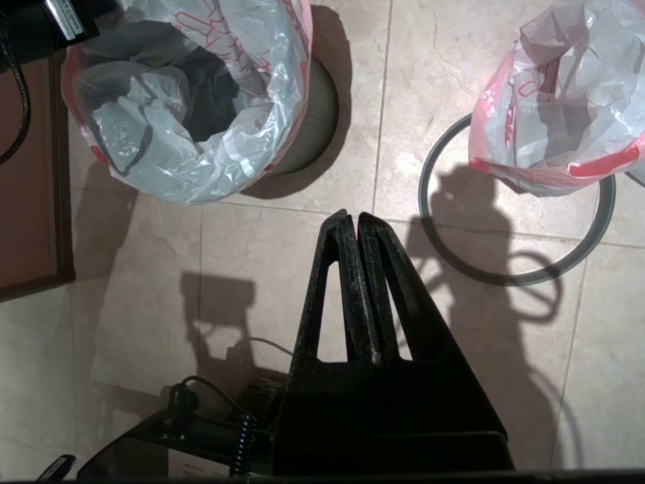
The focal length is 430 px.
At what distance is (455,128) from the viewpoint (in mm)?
615

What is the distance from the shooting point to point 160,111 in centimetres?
50.3

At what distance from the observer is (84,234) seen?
2.827 ft

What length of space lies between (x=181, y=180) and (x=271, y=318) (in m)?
0.359

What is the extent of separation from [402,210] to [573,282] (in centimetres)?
25.7

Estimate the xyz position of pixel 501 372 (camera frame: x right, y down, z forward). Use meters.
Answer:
(0.267, 0.194, 0.642)

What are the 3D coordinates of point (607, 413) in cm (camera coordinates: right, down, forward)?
(40.3, 24.3, 60.4)

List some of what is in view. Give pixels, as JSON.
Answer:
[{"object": "bin", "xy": [306, 114]}]

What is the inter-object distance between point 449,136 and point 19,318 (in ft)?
3.175

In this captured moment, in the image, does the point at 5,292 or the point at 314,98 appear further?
the point at 5,292

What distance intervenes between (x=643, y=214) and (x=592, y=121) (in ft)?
1.161

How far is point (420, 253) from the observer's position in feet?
2.163

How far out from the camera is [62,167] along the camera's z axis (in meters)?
0.831

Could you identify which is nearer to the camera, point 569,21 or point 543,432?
point 569,21

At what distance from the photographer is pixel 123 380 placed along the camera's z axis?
879 mm

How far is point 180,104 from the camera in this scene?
1.698ft

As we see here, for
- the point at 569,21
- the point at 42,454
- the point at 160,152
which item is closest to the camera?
the point at 569,21

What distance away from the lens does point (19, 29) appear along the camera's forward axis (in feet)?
1.164
